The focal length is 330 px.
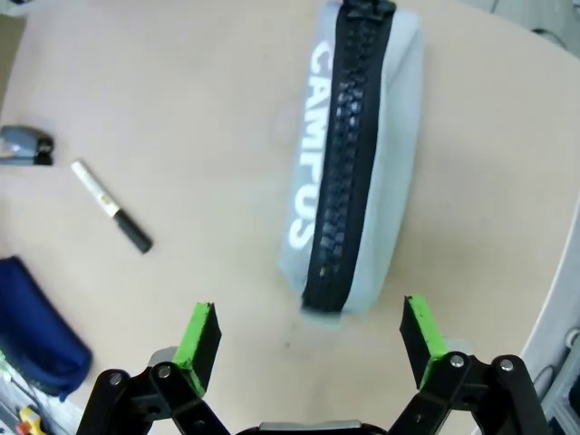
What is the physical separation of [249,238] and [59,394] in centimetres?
31.1

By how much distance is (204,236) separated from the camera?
29.4cm

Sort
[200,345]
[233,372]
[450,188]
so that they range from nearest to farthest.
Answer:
[200,345] < [450,188] < [233,372]

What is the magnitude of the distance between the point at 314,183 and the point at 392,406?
0.224m

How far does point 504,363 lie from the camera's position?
0.083 m

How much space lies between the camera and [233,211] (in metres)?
0.285

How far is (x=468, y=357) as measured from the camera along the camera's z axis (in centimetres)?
9.0

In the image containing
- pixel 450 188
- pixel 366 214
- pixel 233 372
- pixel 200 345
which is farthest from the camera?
pixel 233 372

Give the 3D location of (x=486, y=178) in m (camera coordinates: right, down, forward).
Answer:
(0.160, -0.038, 0.236)

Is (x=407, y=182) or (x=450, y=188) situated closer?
(x=407, y=182)

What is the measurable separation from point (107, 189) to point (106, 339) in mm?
179

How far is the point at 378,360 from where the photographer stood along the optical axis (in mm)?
274

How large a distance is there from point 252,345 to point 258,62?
0.844 feet

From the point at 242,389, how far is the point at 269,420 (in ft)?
0.155

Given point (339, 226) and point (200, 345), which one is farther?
point (339, 226)

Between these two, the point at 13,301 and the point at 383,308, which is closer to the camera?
the point at 383,308

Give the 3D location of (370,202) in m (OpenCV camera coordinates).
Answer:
(0.042, -0.012, 0.171)

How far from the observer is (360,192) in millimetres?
170

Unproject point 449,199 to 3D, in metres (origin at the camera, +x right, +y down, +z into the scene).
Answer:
(0.128, -0.020, 0.245)

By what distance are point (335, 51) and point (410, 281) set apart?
7.38 inches

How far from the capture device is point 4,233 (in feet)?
1.217

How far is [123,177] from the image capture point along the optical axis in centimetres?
30.6

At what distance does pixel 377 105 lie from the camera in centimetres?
15.8
